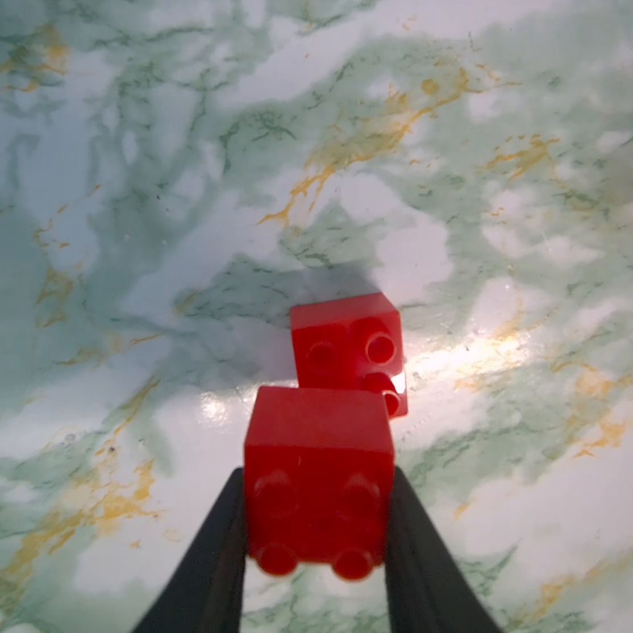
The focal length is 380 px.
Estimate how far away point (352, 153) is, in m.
0.12
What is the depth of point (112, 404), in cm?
12.7
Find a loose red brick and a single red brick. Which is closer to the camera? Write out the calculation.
Loose red brick: at (344, 339), depth ≈ 11.1 cm
Single red brick: at (315, 440), depth ≈ 8.4 cm
Depths: 8.4 < 11.1
Closer: single red brick
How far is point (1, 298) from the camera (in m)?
0.12
